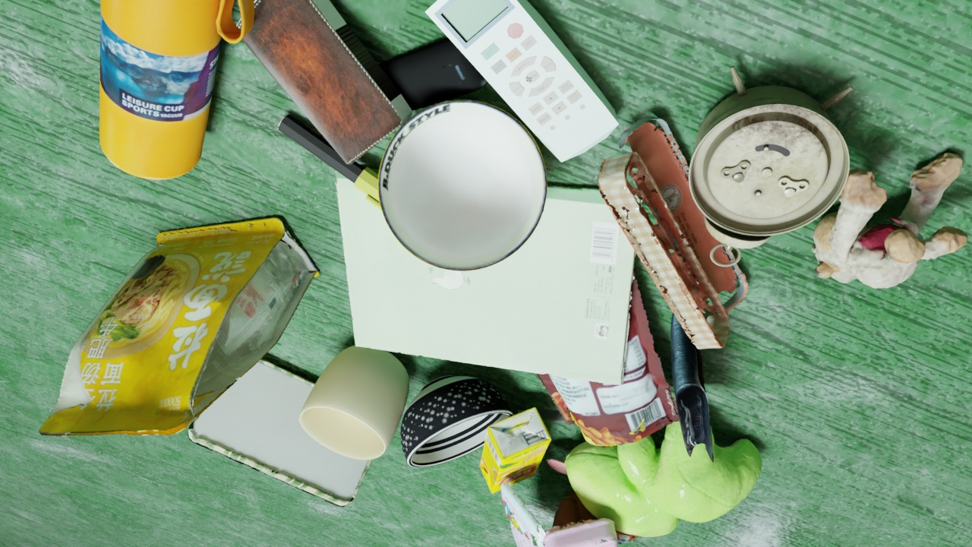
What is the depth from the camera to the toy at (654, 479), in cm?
72.9
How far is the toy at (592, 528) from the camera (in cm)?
85.0
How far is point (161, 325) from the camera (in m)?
0.578
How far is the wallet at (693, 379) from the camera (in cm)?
60.5
